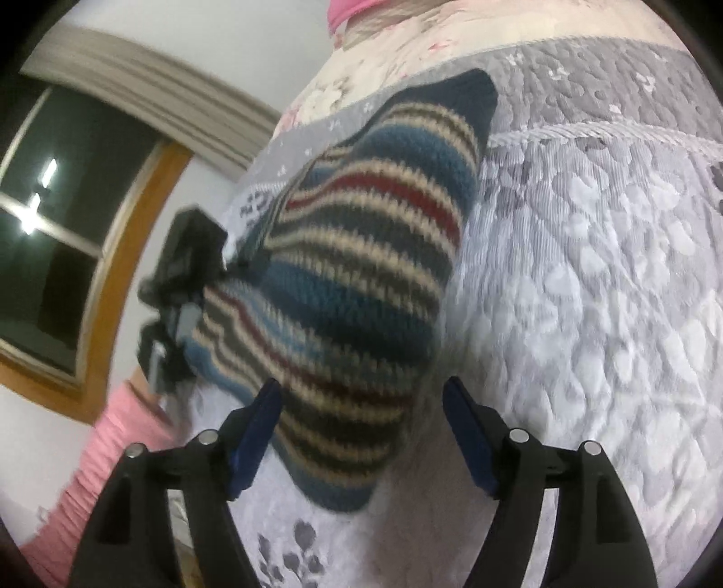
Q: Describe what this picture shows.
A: A striped knitted garment is held up at one side by a dark gripper-like device near a person's pink-sleeved arm, above a bed with a pale patterned quilt, with a wood-framed window at the left.
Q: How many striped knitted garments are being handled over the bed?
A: There is one striped knitted garment.
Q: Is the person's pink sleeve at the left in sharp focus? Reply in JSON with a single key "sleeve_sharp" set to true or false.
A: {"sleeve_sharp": false}
Q: So how far away from us is the bed quilt at (586, 294) in this picture? Roughly is fine.
A: 102 millimetres
Q: In the actual world, the bed quilt at (586, 294) is how far from the spot at pixel (580, 320)? Roughly is fine.
A: 13 millimetres
Q: What's the range from the camera to the spot at pixel (216, 500)? Roughly is fine.
A: 46 millimetres
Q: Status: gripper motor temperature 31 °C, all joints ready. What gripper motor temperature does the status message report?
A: The reported gripper motor temperature is 31 °C.
